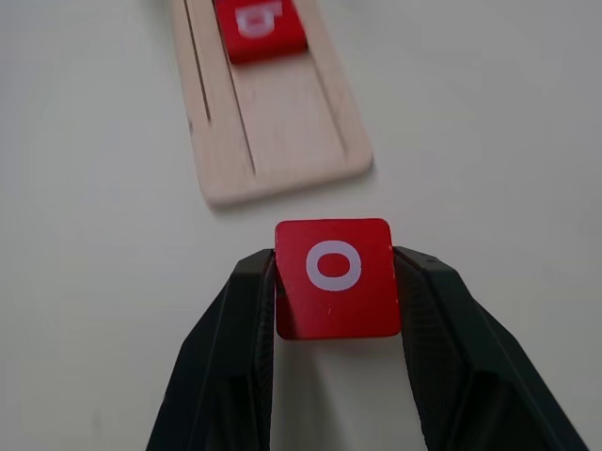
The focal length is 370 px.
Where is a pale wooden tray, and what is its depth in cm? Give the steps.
Pixel: (275, 124)
Endpoints: (186, 104), (343, 75)
Size in pixels = √((343 - 186)² + (104 - 75)²) = 160 px
Actual size ≈ 6.2 cm
Distance from the camera = focal length × actual size / size in pixels = 370 × 6.2 / 160 = 14.3 cm
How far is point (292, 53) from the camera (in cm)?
15.1
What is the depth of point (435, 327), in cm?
6.9
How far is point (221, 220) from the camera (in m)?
0.135
